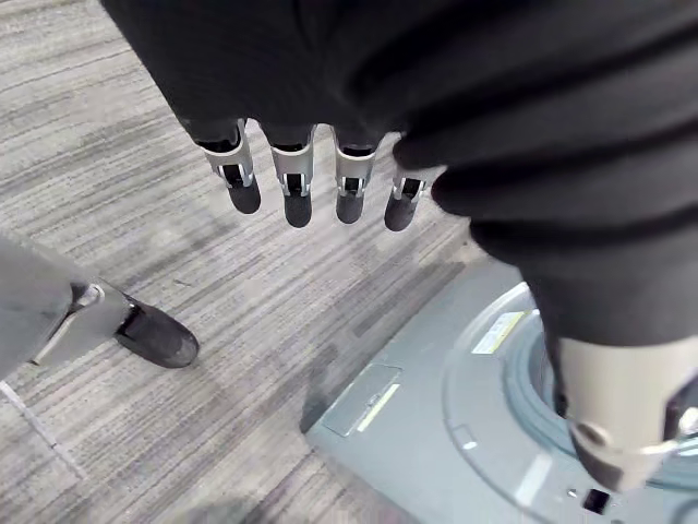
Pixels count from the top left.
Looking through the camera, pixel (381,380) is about 54.0 cm away.
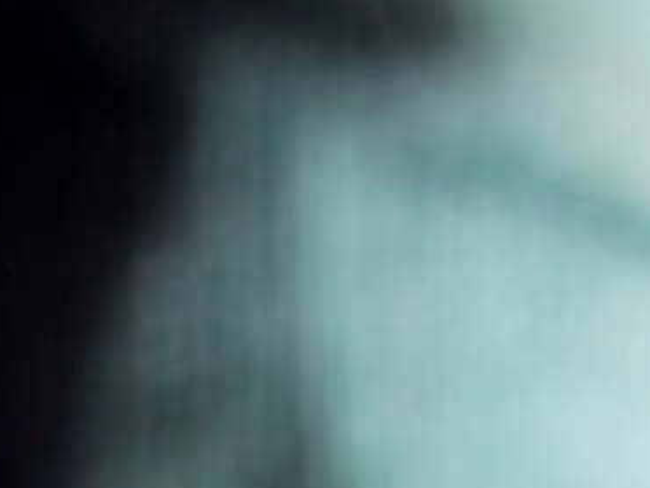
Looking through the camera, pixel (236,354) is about 8.3 cm away.
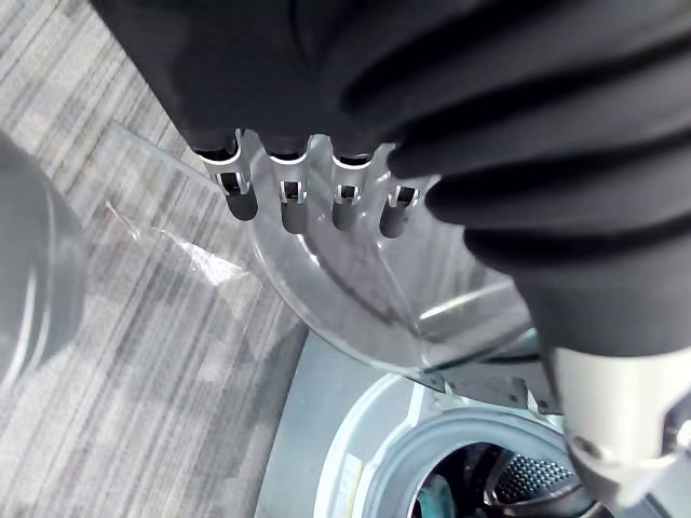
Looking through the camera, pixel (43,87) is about 48.2 cm away.
